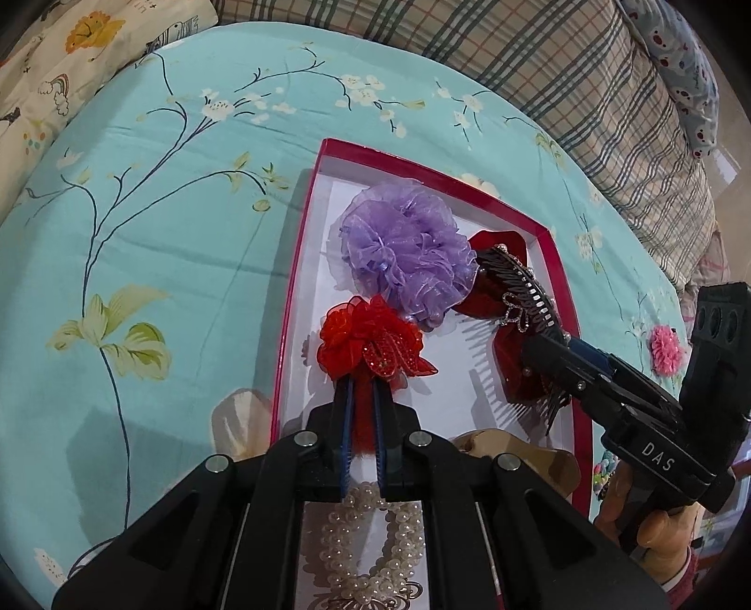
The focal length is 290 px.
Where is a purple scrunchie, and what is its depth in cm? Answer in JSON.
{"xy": [405, 248], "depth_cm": 14.6}
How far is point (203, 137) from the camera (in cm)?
15.3
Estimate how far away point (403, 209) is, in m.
0.152
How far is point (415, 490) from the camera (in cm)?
6.3
